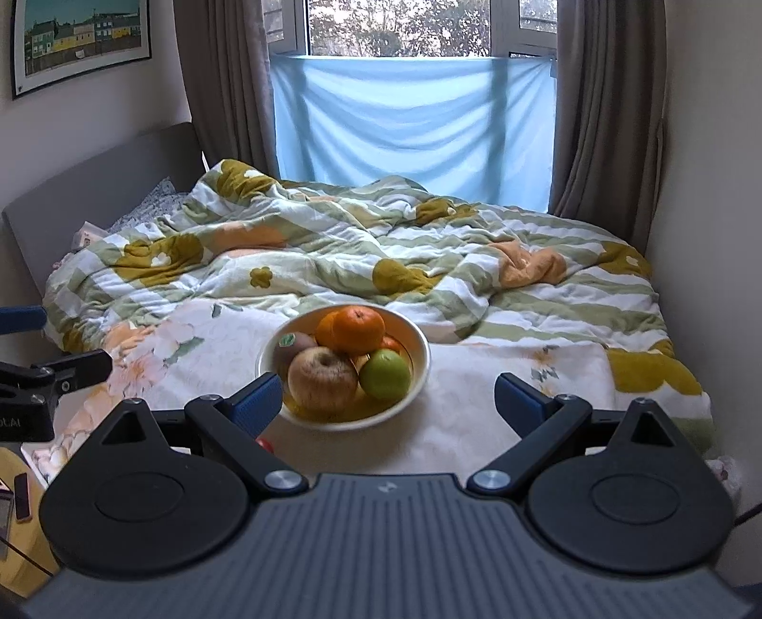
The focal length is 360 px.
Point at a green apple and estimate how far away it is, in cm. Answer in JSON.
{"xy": [385, 374], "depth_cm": 34.6}
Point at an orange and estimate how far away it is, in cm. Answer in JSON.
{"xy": [358, 325], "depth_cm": 35.6}
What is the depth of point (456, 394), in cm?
37.9
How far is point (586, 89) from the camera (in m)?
0.967
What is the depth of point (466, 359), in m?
0.426
